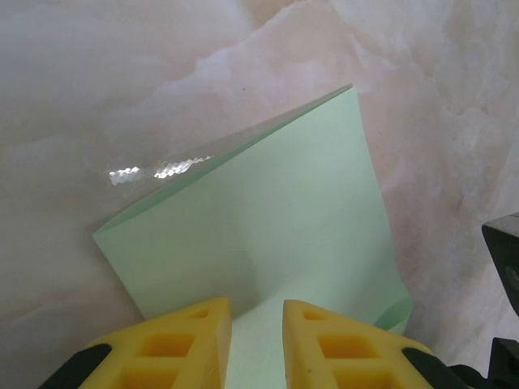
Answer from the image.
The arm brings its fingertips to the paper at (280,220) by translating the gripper 0.01 meters to the right, 0.02 meters up and 0.02 meters forward.
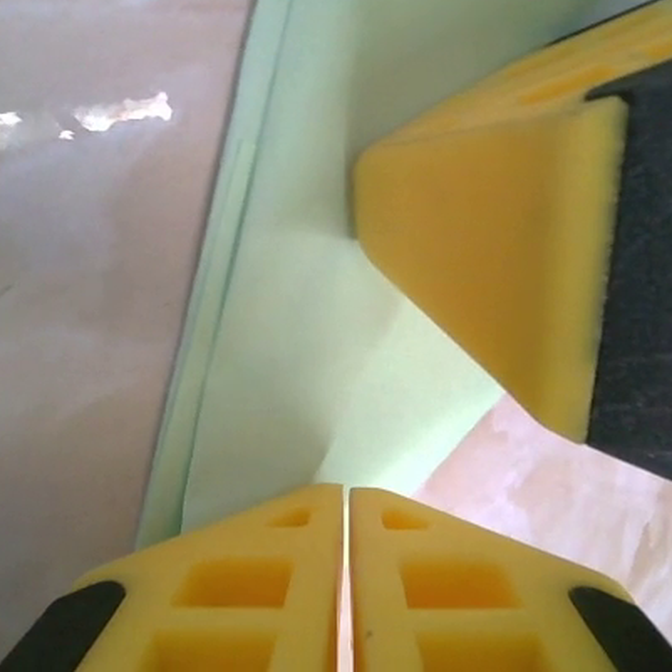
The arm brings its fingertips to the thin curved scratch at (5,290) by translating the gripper 0.03 meters to the left, 0.04 meters up and 0.01 meters back.
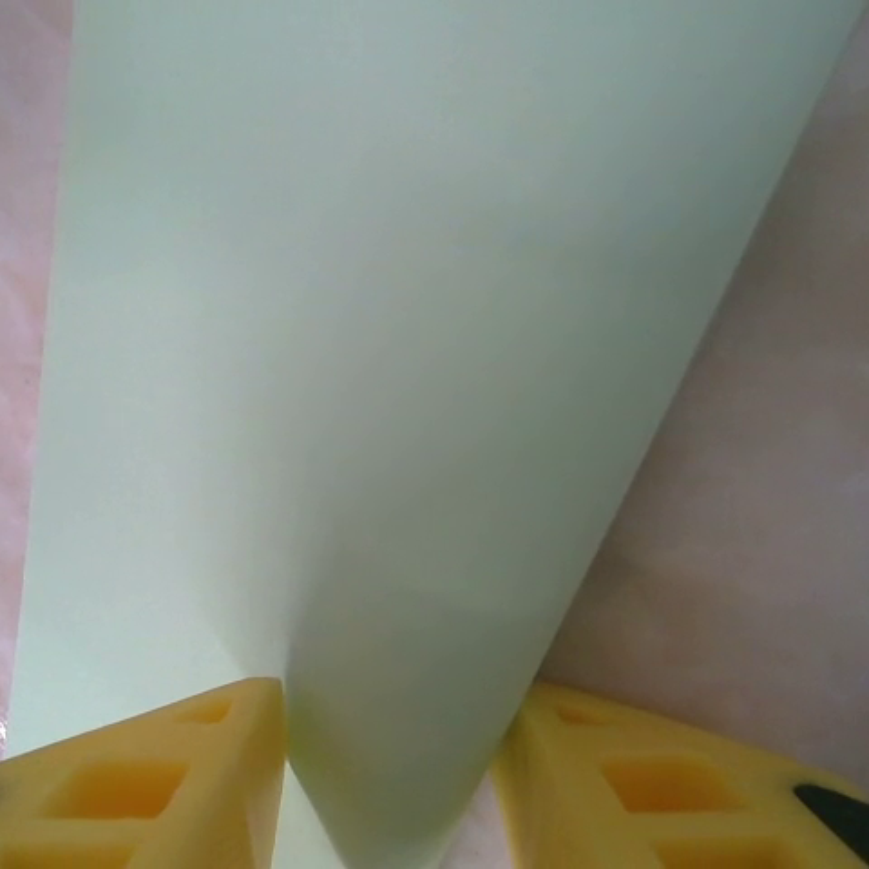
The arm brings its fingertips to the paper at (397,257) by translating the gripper 0.00 meters to the right, 0.06 meters up and 0.01 meters forward.
